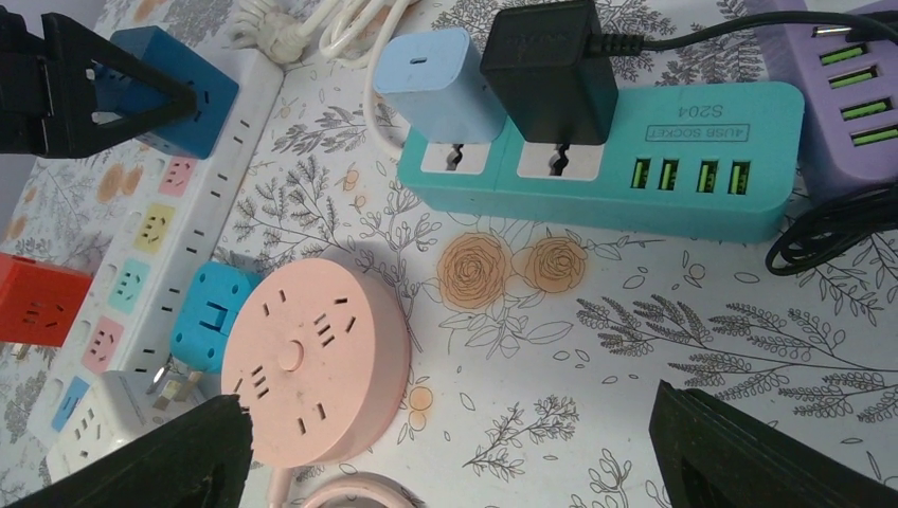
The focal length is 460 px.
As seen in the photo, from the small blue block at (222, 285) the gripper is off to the right.
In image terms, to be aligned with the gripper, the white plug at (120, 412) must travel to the right.
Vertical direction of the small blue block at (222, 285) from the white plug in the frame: up
